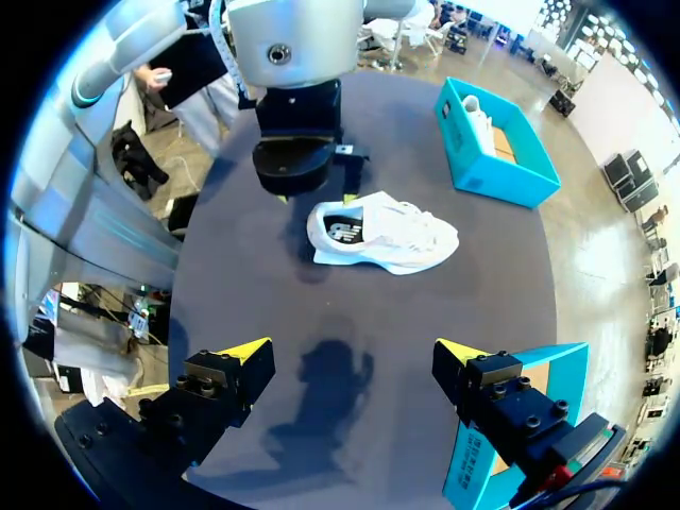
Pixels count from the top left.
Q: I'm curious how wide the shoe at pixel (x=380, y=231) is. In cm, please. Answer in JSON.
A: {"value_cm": 12.1}
